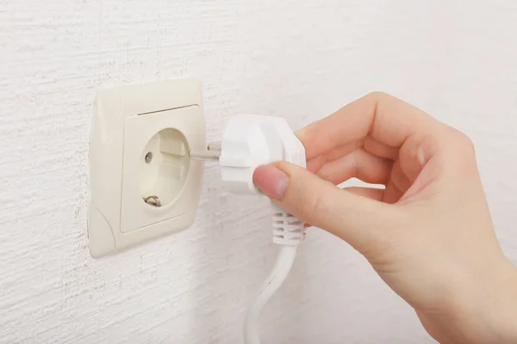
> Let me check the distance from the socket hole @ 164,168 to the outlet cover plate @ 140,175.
2.1 cm
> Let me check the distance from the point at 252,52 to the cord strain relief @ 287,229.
9.9 cm
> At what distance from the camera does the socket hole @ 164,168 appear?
44.2 cm
